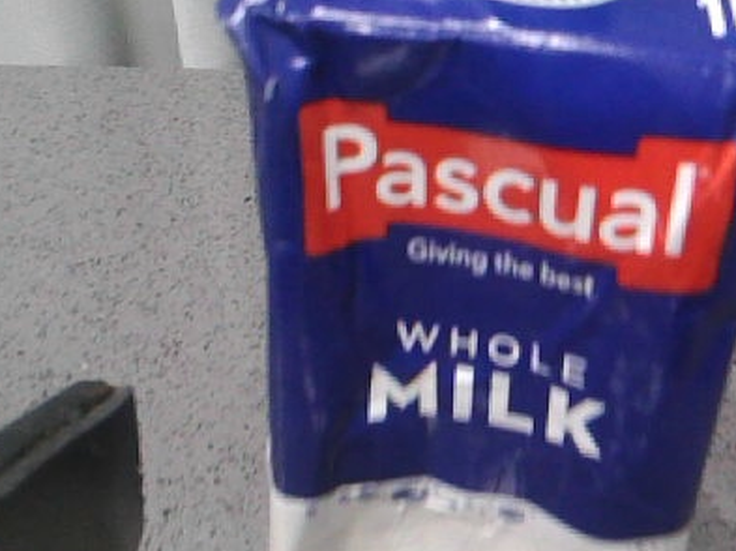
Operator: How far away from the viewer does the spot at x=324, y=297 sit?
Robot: 5 inches.
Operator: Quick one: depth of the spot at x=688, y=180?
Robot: 4 inches.
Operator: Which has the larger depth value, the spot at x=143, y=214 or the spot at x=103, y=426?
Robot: The spot at x=143, y=214.
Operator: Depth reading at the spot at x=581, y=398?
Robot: 5 inches.
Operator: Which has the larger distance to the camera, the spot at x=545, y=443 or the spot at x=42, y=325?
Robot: The spot at x=42, y=325.
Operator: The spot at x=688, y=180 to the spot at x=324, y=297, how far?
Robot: 2 inches.
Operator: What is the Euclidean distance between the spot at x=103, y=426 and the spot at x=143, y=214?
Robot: 13 inches.
